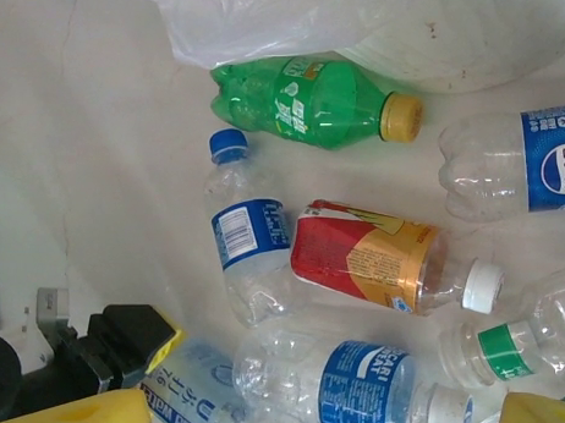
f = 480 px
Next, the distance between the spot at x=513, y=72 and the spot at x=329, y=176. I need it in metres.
The estimated distance from the spot at x=329, y=176 to the spot at x=513, y=72 is 0.147 metres.
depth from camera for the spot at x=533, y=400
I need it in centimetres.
The camera sees the spot at x=533, y=400 at a depth of 8.0 centimetres.
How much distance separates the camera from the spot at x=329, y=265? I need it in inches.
The z-distance from the camera to the spot at x=329, y=265 is 11.9 inches.
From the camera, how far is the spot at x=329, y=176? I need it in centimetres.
Along the camera's viewing axis, the spot at x=329, y=176 is 37.3 centimetres out.
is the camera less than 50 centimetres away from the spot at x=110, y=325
yes
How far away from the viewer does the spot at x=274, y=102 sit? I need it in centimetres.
The camera is separated from the spot at x=274, y=102 by 33.4 centimetres.
